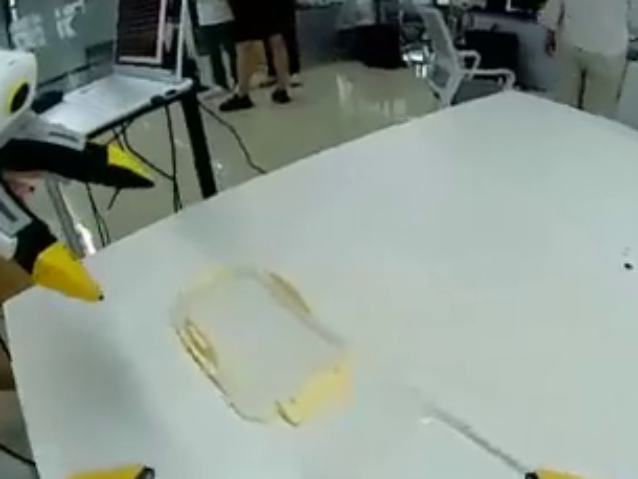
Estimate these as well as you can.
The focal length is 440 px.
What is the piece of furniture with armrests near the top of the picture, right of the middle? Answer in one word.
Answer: Chair
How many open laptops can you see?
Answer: There is one open laptop.
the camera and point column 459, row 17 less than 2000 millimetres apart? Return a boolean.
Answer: false
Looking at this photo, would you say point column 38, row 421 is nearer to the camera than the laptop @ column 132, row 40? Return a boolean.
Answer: true
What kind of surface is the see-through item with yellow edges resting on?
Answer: It is resting on a plain white tabletop.
